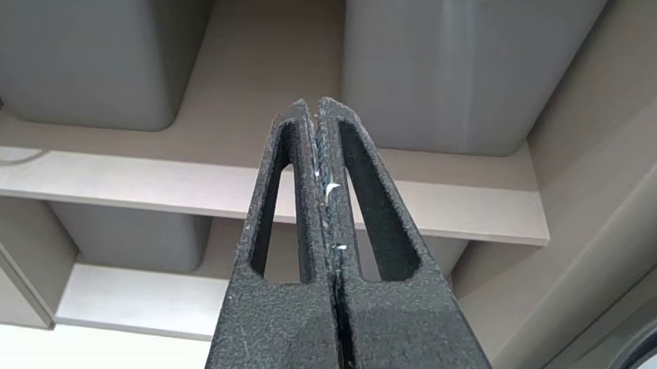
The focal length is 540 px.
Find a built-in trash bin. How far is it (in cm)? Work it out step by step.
Position in the image: (469, 13)
Edges: (345, 41), (573, 54)
Size in pixels = sqrt((573 - 345)^2 + (54 - 41)^2) = 228 px
Real size ≈ 22.7 cm
Depth = focal length * real size / size in pixels = 540 * 22.7 / 228 = 53.8 cm
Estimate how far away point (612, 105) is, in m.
0.498
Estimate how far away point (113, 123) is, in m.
0.711
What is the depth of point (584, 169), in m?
0.543
